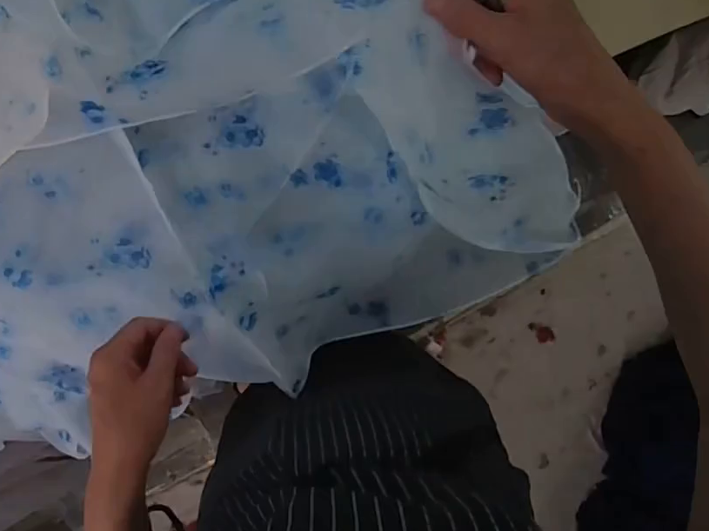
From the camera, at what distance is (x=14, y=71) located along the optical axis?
33.9cm

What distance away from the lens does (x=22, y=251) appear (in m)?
0.413

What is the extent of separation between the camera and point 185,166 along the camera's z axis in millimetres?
454

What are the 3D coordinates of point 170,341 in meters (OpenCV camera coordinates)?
(-0.141, 0.057, 0.391)

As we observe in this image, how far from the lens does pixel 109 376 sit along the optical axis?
344 millimetres

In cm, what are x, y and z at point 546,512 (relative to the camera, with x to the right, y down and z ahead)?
(58.2, 67.8, 135.7)

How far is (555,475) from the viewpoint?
1351mm

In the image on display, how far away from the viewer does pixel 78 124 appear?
1.248 ft

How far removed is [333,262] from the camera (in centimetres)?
57.2

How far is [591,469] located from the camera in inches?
53.34

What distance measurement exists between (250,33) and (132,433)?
29.0cm

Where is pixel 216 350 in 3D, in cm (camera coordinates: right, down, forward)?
(-13.8, 8.4, 51.9)

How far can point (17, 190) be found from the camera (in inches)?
15.65
